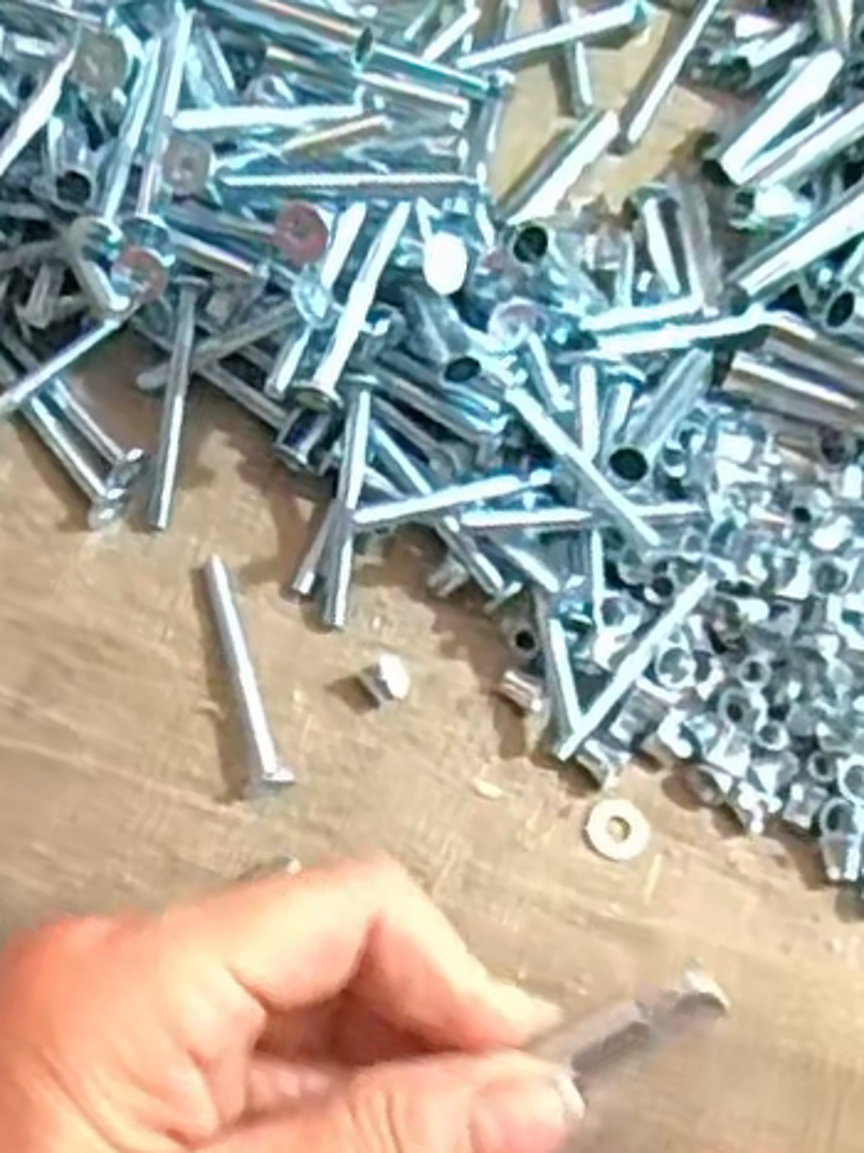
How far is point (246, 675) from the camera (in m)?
0.31
